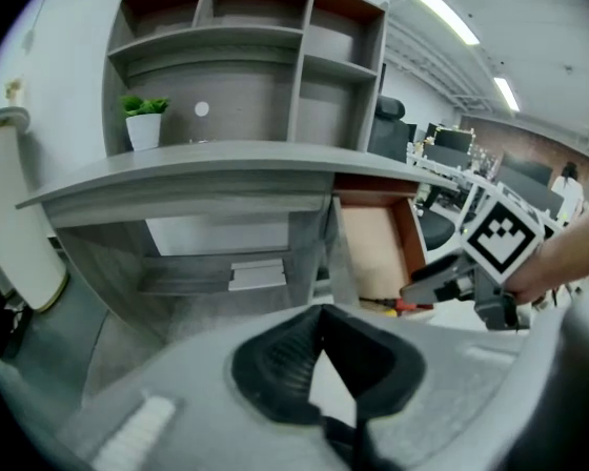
Operator: Find the depth of pixel (300, 119). Measure in mm. Reply in plain English.
Robot: 471 mm or so.
Operator: how much further is pixel (447, 167) than pixel (288, 221) from the cam
Measure in mm. Reply in plain English.
Robot: by 691 mm
Operator: Which one is deeper in the image, pixel (267, 176) or pixel (438, 156)? Reply in plain English.
Robot: Pixel (438, 156).
Operator: What's the distance between pixel (300, 119) and pixel (417, 315) (mm)? Reply in plain English.
Robot: It's about 637 mm.
